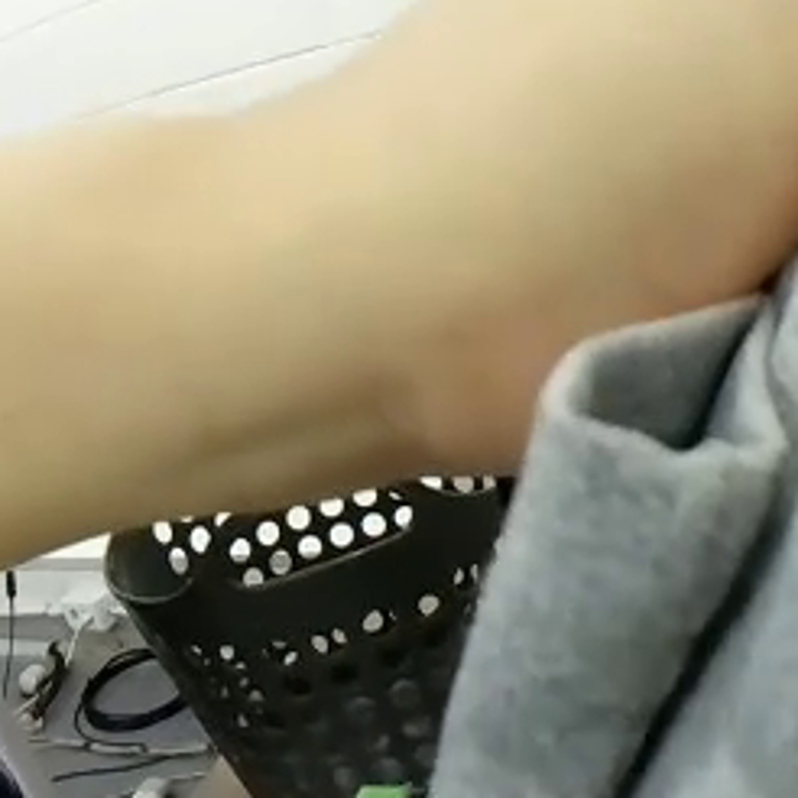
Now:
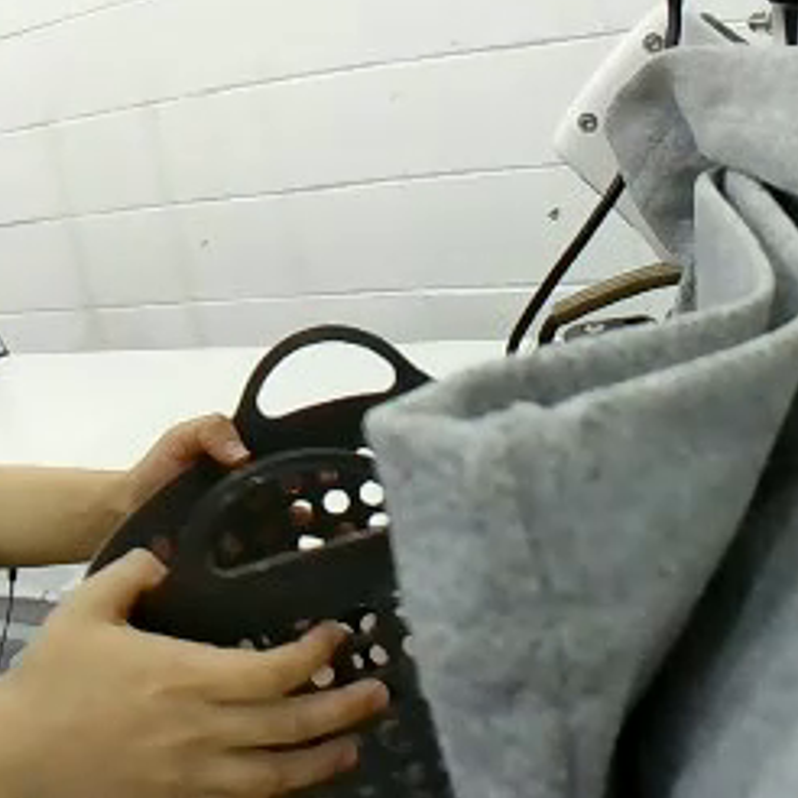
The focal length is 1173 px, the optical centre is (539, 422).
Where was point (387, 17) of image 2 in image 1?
[326, 0]
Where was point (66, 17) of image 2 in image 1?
[10, 34]
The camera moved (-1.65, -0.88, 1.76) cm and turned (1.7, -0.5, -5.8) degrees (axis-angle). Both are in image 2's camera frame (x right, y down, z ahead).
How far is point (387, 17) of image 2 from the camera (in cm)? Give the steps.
In image 1: (326, 0)
Lens distortion: too large to triangulate
Depth ~ 185.9 cm
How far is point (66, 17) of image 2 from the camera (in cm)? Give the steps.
In image 1: (10, 34)
Lens distortion: too large to triangulate
Depth ~ 207.0 cm
